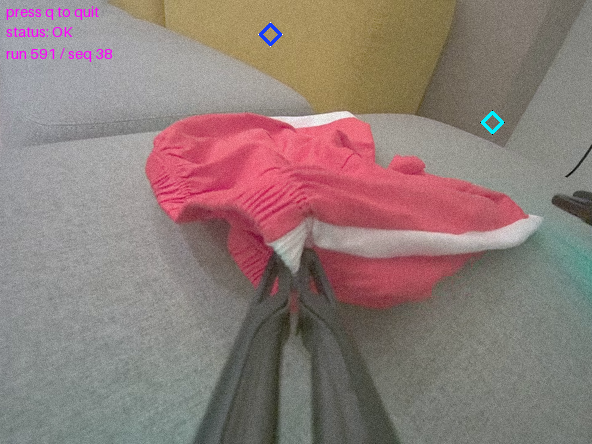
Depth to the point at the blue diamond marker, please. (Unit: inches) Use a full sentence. The range from the camera to the point at the blue diamond marker is 32.1 inches.
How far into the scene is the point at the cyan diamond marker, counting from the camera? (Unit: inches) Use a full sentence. The distance between the lens and the point at the cyan diamond marker is 30.6 inches.
